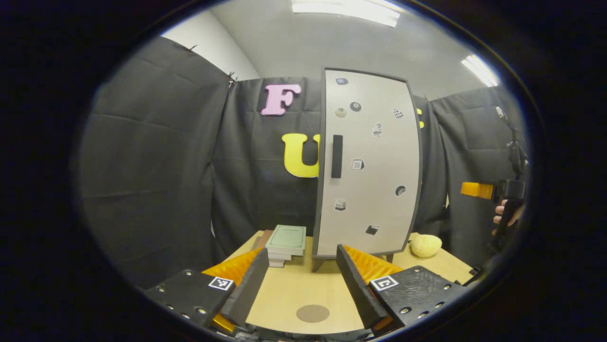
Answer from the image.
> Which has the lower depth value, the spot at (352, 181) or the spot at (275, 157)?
the spot at (352, 181)
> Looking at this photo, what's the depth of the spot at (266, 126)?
97.9 centimetres
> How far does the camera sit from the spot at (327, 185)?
47.7 centimetres
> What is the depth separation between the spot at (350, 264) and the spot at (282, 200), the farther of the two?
83.7 centimetres
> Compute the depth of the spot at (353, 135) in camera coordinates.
46.5 centimetres
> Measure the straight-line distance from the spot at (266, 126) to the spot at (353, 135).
69.8 centimetres
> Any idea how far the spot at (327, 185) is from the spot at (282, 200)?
52.9 centimetres
